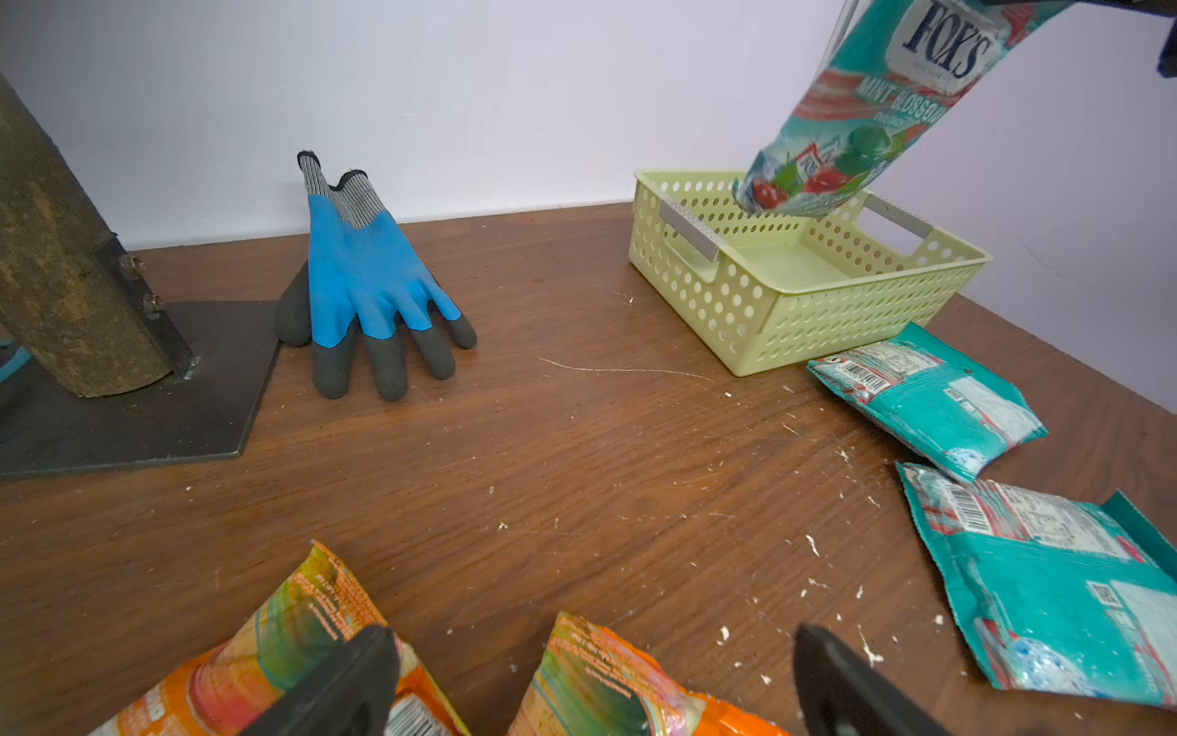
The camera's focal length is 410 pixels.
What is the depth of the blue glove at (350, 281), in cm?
32.0
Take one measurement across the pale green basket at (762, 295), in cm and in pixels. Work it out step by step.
Real span ≈ 31.6 cm
Edge pixels: (633, 264), (954, 293)
Apparent span = √((954 − 633)² + (293 − 264)²) = 322 px
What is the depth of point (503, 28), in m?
0.410
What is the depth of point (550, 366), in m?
0.321
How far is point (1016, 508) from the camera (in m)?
0.272
